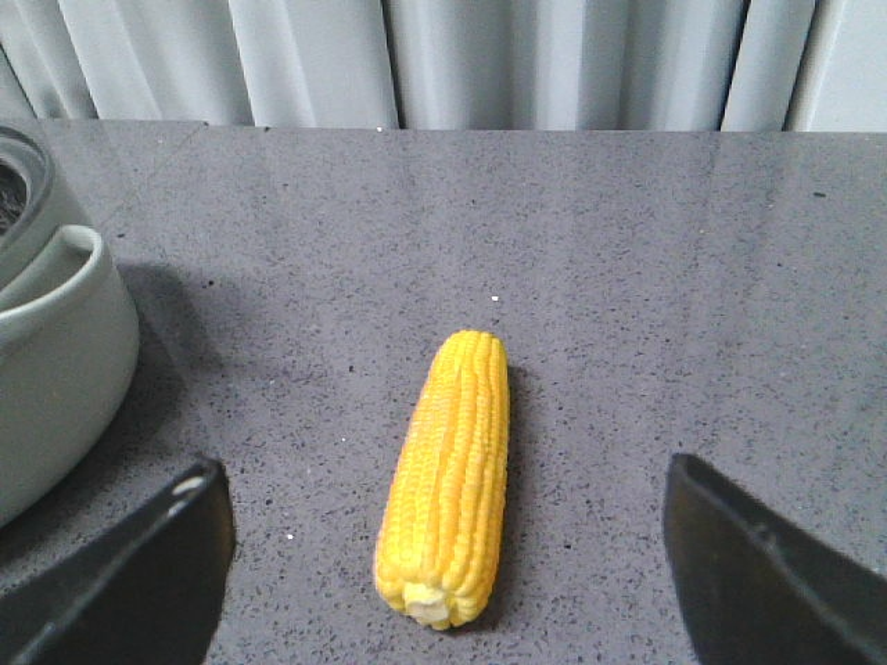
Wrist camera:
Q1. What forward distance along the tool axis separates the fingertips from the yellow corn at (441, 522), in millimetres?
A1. around 129mm

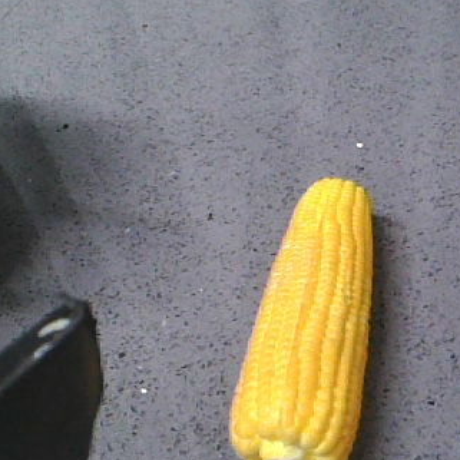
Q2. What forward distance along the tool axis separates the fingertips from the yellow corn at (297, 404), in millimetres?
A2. around 117mm

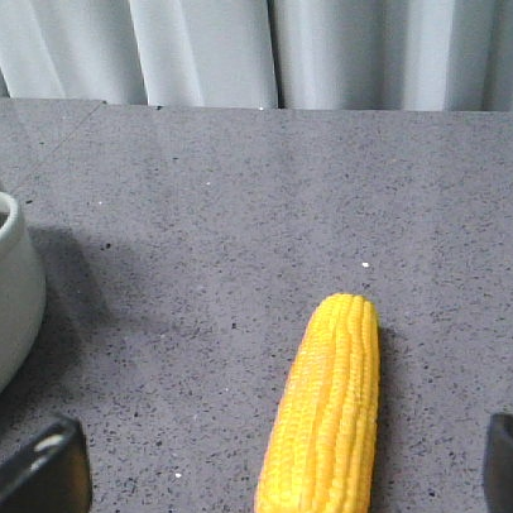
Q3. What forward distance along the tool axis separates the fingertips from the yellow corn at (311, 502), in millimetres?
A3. around 116mm

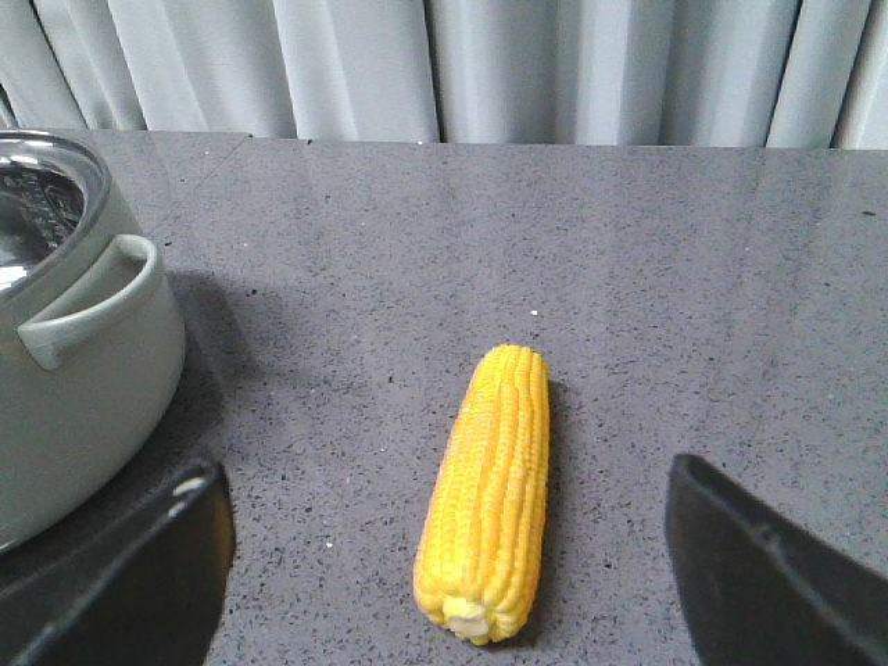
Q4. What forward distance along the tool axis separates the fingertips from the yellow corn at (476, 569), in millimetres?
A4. around 115mm

